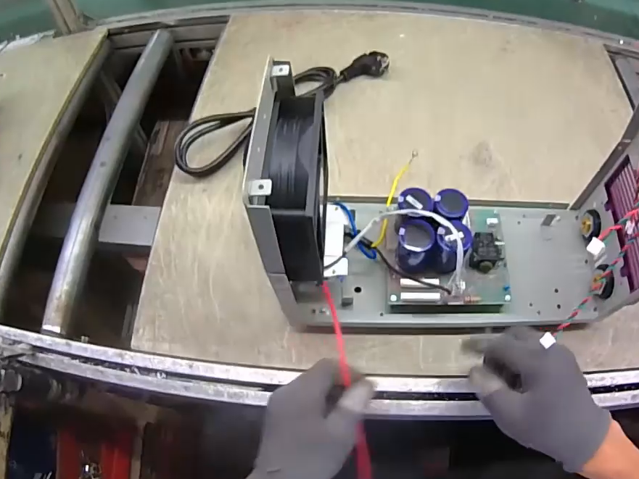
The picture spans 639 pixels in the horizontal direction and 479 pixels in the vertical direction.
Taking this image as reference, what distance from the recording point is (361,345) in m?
0.458

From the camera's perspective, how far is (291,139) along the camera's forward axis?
32.0 centimetres

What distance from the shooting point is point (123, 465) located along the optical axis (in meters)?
0.718

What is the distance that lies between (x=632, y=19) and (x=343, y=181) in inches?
31.18

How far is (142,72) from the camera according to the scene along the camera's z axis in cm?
70.6

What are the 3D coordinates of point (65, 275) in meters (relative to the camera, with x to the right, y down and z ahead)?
(-0.350, 0.049, 0.542)

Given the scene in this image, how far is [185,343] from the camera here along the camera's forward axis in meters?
0.470

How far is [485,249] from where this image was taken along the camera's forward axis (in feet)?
1.426

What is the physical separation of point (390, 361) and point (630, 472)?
0.262 m

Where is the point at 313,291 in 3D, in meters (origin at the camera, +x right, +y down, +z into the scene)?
(-0.006, 0.055, 0.467)

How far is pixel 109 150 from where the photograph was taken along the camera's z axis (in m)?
0.628

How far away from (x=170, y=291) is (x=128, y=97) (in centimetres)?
37.8

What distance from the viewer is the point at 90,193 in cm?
59.5

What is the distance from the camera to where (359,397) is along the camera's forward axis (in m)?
0.361

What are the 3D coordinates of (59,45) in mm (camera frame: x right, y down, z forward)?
(-563, -410, 769)
